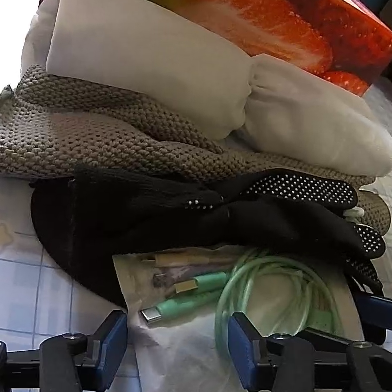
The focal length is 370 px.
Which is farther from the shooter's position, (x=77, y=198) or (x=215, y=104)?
(x=215, y=104)

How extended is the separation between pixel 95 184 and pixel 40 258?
0.050m

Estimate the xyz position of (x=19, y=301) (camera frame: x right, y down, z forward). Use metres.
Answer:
(-0.079, 0.046, 0.149)

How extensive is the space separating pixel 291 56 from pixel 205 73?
11.4cm

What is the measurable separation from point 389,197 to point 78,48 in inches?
12.73

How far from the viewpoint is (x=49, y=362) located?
81 mm

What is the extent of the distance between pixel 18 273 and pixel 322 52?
28.5 cm

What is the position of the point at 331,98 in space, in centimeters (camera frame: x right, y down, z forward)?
(10.2, -7.5, 26.0)

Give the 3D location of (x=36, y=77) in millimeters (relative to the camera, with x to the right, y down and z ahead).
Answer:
(-96, -75, 205)

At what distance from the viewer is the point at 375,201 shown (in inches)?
10.57

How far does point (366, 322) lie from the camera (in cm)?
20.8

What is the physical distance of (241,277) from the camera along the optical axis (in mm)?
182

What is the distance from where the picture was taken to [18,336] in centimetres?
14.0

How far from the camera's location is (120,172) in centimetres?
15.9

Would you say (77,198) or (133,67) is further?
(133,67)

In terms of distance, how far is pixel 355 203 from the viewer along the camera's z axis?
23.0 cm

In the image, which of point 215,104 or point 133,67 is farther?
point 215,104

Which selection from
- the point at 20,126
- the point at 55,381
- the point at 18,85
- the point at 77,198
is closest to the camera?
the point at 55,381

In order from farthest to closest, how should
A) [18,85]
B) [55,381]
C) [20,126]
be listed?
[18,85] → [20,126] → [55,381]

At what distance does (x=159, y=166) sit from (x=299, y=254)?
0.091m

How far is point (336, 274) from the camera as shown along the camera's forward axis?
20.9cm

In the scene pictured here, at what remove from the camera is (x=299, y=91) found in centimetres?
25.4

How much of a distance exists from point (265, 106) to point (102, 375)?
0.214 m
